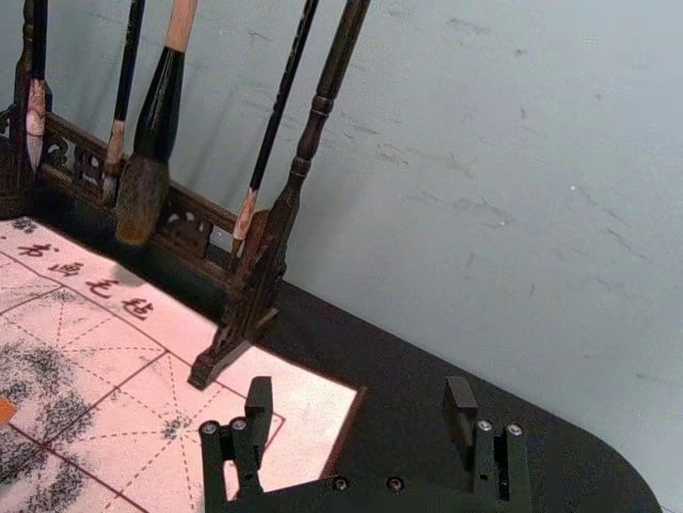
I'd like the distance from the camera to the spot at pixel (x=124, y=221).
a) 0.10 m
b) 0.52 m
c) 0.18 m
d) 0.30 m
d)

I'd like the distance from the camera to the spot at pixel (x=496, y=88).
a) 0.35 m
b) 0.21 m
a)

I'd like the distance from the camera to the spot at pixel (x=264, y=356).
a) 0.34 m
b) 0.11 m
c) 0.06 m
d) 0.19 m
a)

